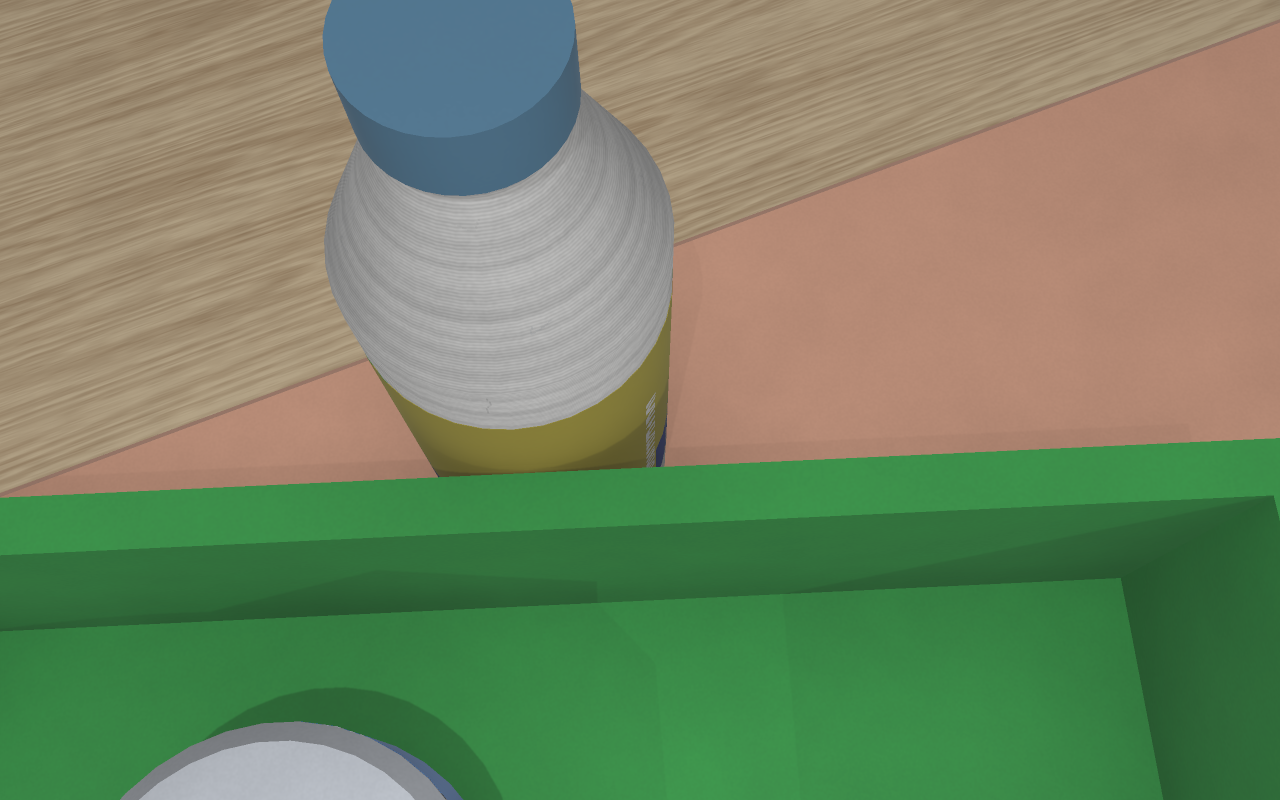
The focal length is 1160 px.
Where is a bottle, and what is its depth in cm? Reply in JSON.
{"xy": [498, 239], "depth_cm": 15.5}
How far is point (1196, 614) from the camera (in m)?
0.24
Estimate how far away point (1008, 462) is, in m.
0.21
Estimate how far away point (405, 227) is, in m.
0.16
